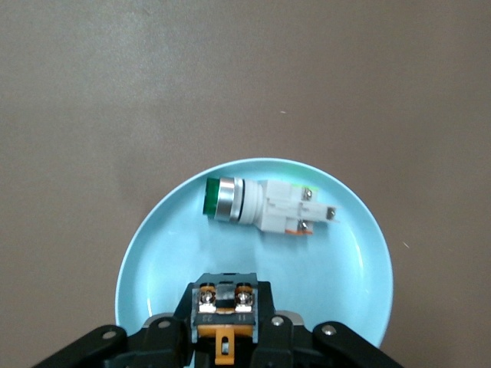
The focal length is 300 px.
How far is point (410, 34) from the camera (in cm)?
22.0
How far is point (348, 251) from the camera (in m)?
0.216
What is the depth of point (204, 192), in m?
0.196
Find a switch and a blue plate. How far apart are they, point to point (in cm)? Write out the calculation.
Switch: pixel (223, 311), depth: about 13.2 cm
Blue plate: pixel (153, 252), depth: about 19.5 cm
Gap in the image plane: about 5.3 cm
Depth gap = 19.5 - 13.2 = 6.3 cm
Straight-line distance = sqrt(gap in the image plane^2 + depth gap^2) = sqrt(5.3^2 + 6.3^2) = 8.2 cm
